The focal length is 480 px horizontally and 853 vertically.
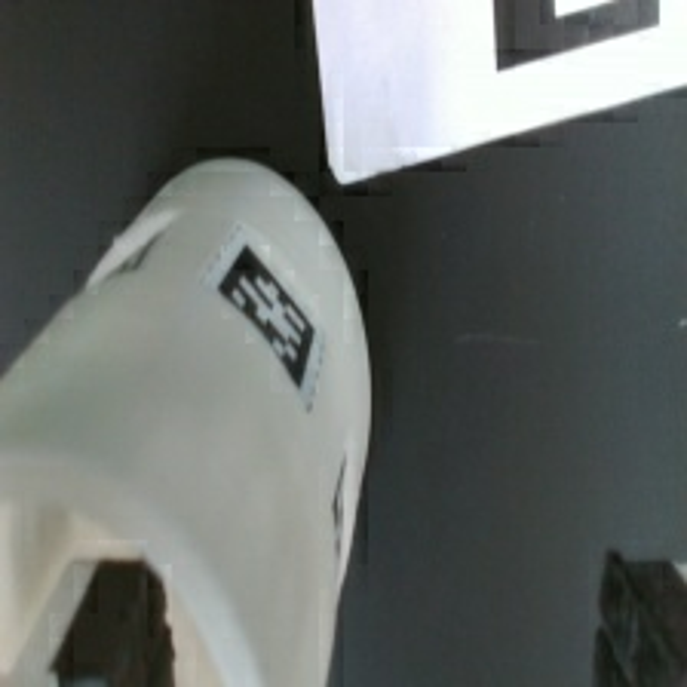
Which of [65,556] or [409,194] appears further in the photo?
[409,194]

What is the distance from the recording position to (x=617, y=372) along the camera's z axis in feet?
0.521

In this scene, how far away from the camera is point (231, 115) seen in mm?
149

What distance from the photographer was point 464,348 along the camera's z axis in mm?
158

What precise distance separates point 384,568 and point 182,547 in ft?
0.390

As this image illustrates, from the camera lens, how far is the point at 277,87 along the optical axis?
148mm

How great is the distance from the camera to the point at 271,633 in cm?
6.7

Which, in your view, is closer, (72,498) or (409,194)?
(72,498)

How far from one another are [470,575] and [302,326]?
0.092 m

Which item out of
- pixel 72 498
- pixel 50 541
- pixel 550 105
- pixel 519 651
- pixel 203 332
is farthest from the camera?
pixel 519 651

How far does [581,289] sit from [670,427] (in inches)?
1.64

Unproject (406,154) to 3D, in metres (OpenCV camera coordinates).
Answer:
(0.018, -0.032, 0.150)

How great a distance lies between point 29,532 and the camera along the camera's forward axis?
0.351ft

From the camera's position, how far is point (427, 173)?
0.151 metres

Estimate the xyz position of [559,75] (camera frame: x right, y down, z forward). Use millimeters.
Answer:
(63, -44, 146)

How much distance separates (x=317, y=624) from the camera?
8.5 centimetres

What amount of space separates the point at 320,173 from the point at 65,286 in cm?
8.5

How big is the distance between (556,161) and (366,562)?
0.097 m

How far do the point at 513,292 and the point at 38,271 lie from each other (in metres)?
0.153

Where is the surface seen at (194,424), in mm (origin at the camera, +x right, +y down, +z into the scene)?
(-22, 7, 71)

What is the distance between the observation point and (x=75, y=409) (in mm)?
64

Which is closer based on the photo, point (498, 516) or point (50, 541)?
point (50, 541)

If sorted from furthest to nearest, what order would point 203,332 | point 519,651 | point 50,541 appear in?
point 519,651, point 50,541, point 203,332
